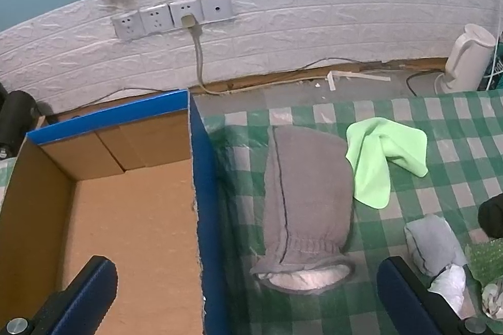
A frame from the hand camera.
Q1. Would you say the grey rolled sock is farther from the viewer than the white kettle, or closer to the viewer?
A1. Closer

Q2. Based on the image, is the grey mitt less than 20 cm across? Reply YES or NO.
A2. YES

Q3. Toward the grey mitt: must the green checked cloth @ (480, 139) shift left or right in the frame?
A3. Left

